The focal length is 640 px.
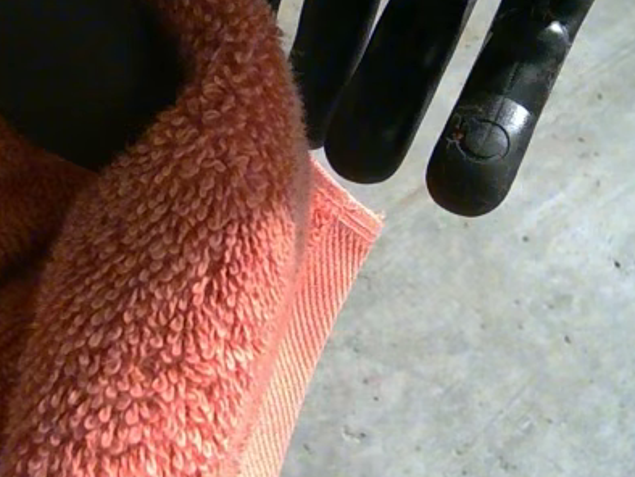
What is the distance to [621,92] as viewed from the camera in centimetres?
89.2

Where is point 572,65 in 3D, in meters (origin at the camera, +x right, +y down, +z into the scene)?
(0.360, -0.246, 0.907)

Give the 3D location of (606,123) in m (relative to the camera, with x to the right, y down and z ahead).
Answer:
(0.390, -0.157, 0.874)

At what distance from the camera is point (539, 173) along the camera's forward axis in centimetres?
84.5

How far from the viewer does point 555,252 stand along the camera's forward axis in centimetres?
80.7

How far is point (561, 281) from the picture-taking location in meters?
0.794

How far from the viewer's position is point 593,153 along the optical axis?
0.857 metres

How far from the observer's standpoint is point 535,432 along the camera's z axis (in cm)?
73.3

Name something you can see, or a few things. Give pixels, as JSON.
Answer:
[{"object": "towel", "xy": [7, 365]}]

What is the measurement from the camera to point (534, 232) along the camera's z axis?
0.815 metres

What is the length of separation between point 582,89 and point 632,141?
0.097 meters

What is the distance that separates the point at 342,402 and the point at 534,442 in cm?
21.3

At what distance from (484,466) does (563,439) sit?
0.308 feet

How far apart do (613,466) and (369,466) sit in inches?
10.34

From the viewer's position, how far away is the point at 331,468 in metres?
0.711
